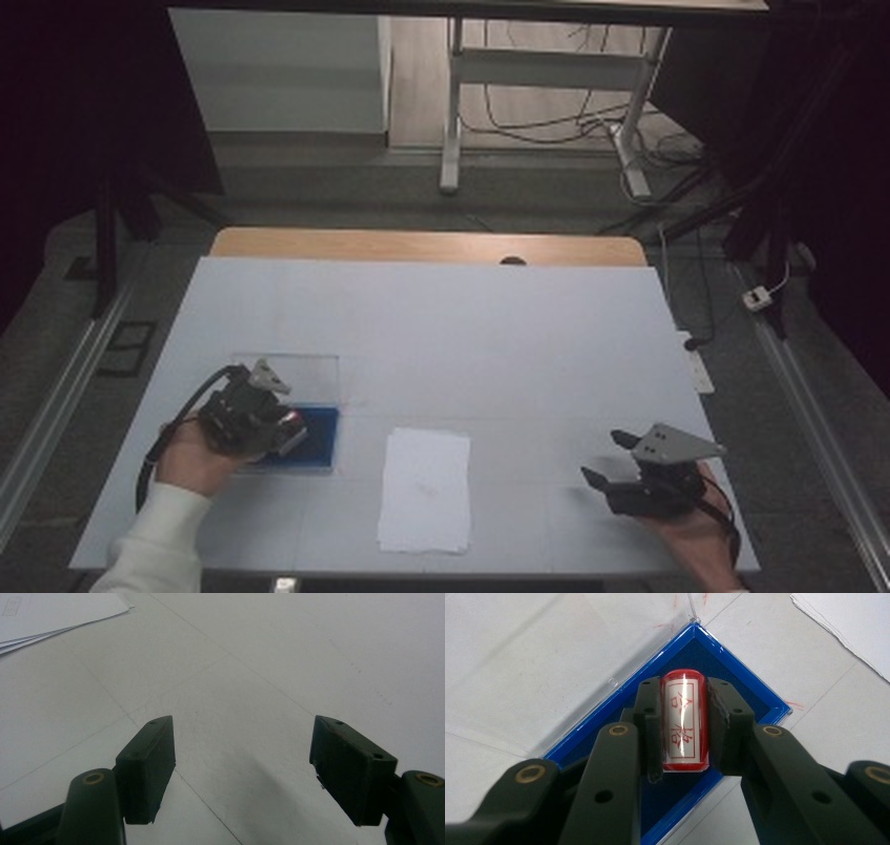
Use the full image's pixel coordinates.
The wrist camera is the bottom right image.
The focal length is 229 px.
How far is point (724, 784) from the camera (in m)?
0.15
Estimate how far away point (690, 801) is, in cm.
13.0
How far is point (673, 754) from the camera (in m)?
0.10
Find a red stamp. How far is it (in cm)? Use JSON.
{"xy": [683, 721], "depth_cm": 10.2}
